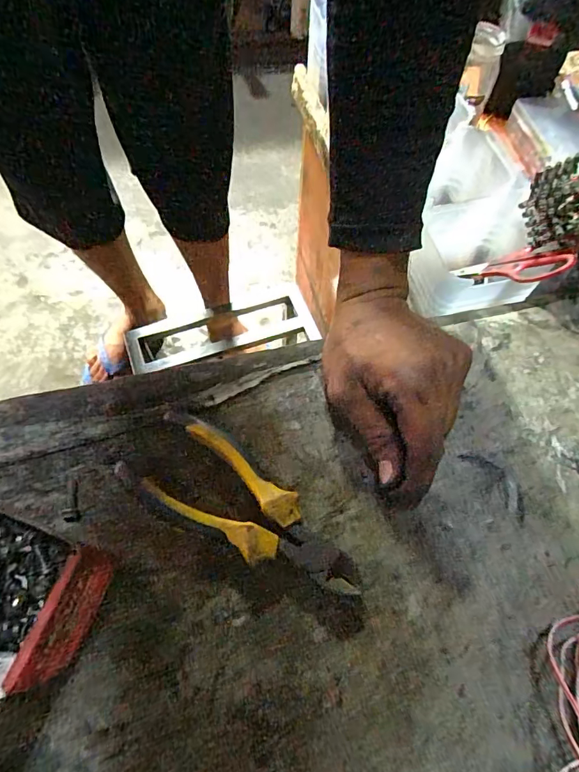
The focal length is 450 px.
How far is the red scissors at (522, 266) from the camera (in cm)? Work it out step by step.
Edges: (456, 270), (568, 270)
Physical size across the line of sight ≈ 9.3 cm
Size in the image = 568 − 456 = 112 px
Depth = focal length × physical size / size in the image = 450 × 9.3 / 112 = 37.4 cm
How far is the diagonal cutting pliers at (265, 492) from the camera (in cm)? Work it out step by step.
Edges: (165, 419), (359, 581)
Physical size across the line of sight ≈ 15.2 cm
Size in the image = √((359 − 165)² + (581 − 419)²) = 253 px
Depth = focal length × physical size / size in the image = 450 × 15.2 / 253 = 27.0 cm
